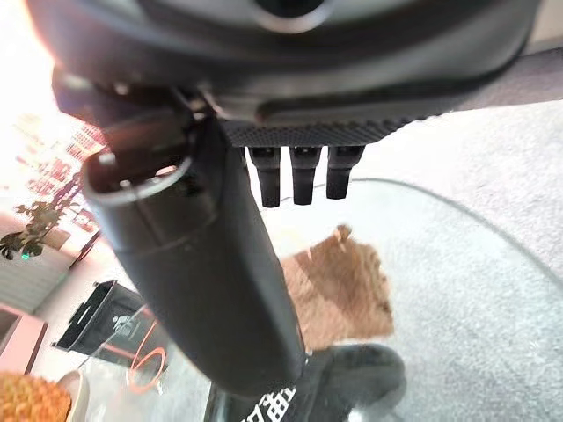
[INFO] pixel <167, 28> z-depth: 0.041 meters
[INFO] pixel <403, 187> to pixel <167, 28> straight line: 0.846 meters
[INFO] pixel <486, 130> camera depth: 0.714 meters
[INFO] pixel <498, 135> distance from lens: 0.679 meters
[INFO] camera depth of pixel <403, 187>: 0.792 meters
